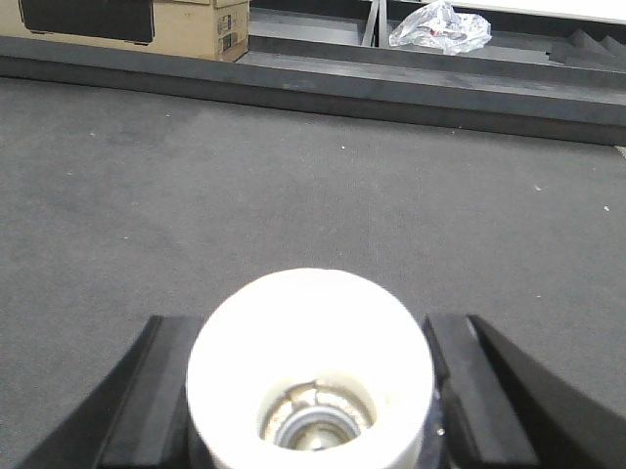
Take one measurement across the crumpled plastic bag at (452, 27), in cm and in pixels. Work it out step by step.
Actual span ≈ 27.4 cm
Endpoints: (401, 21), (491, 33)
Apparent span = sqrt((491 - 401)^2 + (33 - 21)^2) = 91 px
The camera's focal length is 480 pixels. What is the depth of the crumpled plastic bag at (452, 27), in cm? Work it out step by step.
Depth = focal length * actual span / apparent span = 480 * 27.4 / 91 = 144.5 cm
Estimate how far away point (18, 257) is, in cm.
55.9
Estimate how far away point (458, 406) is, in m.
0.113
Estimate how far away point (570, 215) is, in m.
0.702
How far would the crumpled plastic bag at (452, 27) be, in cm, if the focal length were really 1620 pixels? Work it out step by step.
Depth = focal length * actual span / apparent span = 1620 * 27.4 / 91 = 487.8 cm
